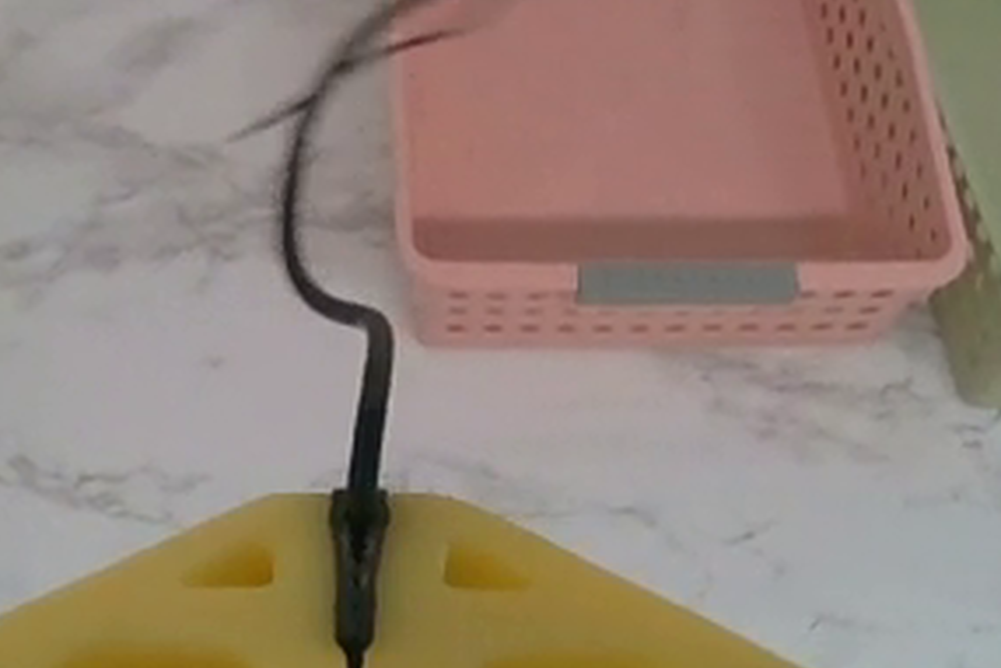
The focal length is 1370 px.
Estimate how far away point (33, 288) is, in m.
0.59
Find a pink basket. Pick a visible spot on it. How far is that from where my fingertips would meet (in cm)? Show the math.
Where the fingertips would meet: at (362, 581), depth ≈ 9.5 cm
Pink basket: at (670, 285), depth ≈ 49.4 cm
Forward = object depth − fingertip depth = 49.4 − 9.5 = 39.9 cm
Right of the fingertips ≈ 11.6 cm
Down from the fingertips ≈ 1.7 cm
Total distance = √(forward² + right² + down²) = √(39.9² + 11.6² + 1.7²) = 41.6 cm
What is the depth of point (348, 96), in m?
0.65
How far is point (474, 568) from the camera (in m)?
0.08
